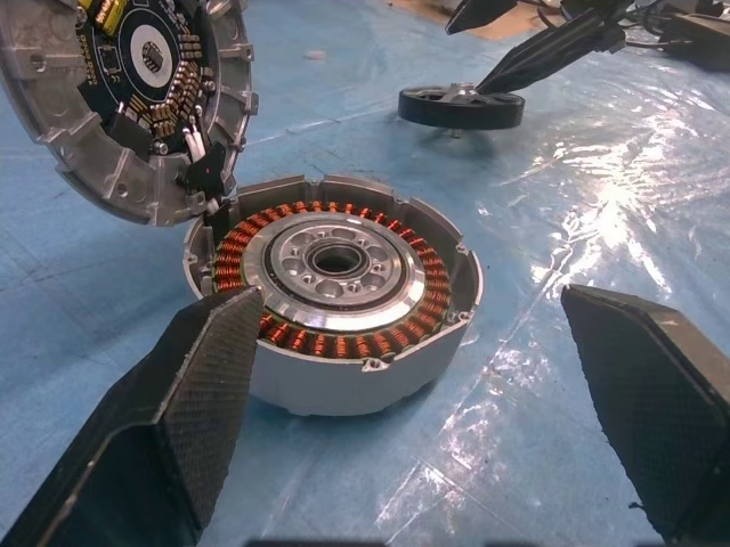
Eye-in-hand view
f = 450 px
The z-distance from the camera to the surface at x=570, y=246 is 0.229 m.
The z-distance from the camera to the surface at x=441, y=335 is 0.121 m.
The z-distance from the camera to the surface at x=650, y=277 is 0.223 m.
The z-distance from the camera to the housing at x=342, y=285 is 0.137 m.
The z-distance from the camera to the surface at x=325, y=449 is 0.128 m.
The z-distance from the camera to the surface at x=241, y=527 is 0.109 m.
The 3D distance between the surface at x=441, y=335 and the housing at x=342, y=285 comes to 0.034 m.
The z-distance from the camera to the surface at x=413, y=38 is 0.500 m.
